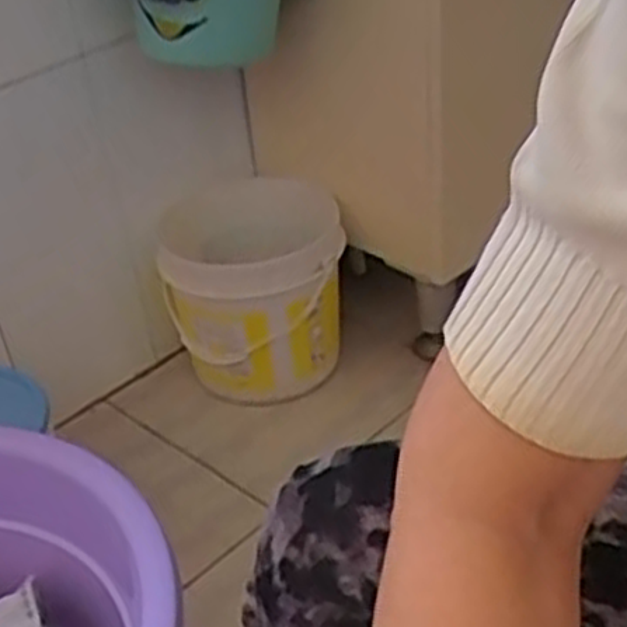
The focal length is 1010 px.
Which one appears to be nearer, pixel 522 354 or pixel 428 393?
pixel 522 354

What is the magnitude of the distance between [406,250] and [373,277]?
0.288 meters

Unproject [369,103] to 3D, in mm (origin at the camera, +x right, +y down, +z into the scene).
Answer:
(56, -210, 1004)

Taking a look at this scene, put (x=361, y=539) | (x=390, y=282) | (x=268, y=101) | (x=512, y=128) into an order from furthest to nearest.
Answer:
(x=390, y=282) > (x=268, y=101) > (x=512, y=128) > (x=361, y=539)

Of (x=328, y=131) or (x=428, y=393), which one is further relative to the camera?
(x=328, y=131)

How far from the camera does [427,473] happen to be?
12.04 inches

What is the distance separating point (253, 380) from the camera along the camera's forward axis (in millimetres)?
1121

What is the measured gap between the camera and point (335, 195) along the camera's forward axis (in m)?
1.130

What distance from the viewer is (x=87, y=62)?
1022 millimetres

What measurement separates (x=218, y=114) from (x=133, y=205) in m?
0.144

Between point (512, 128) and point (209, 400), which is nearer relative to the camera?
point (512, 128)

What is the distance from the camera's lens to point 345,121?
104.1 cm

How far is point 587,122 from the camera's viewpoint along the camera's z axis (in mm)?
262

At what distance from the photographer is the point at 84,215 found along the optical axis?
3.813 feet

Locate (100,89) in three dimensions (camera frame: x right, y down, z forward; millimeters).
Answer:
(-223, -235, 1047)

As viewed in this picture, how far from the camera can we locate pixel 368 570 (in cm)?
35.0

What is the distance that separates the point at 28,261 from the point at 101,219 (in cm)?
10.0

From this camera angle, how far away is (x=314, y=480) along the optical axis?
0.377 metres

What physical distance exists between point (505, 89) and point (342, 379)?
379mm

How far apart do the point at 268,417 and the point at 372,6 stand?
464mm

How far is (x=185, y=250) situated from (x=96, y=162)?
0.453 ft

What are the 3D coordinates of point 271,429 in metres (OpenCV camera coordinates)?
(-0.047, 0.130, 1.128)

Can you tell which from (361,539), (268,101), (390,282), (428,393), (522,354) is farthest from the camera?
(390,282)
